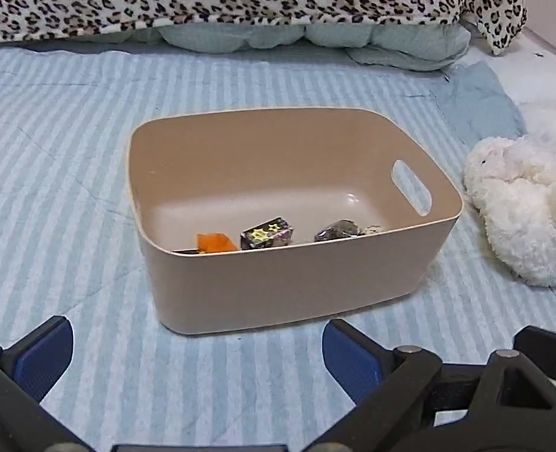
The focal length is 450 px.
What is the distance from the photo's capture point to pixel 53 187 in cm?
47.6

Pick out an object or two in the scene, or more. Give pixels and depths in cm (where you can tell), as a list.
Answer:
- dark foil packet (337,231)
- dark star-patterned box (266,236)
- beige plastic bin (295,287): 35.9 cm

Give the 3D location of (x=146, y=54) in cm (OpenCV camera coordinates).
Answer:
(-23.9, -32.4, 77.4)

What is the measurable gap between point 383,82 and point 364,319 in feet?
1.827

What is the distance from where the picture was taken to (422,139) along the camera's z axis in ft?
2.320

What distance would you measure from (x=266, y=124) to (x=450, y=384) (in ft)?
1.370

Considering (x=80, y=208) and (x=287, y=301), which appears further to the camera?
(x=80, y=208)

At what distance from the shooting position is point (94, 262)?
1.363ft

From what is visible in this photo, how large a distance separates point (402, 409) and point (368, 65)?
0.916 meters

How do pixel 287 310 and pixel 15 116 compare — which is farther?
pixel 15 116

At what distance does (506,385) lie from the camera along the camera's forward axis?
89 mm

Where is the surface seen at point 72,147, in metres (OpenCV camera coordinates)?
(-0.267, -0.103, 0.538)

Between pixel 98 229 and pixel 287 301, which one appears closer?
pixel 287 301

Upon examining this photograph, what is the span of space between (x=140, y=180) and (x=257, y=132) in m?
0.137

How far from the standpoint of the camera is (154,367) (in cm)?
34.9

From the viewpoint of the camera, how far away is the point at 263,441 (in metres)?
0.323

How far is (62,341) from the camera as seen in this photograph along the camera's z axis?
12.2cm

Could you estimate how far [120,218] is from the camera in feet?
1.530
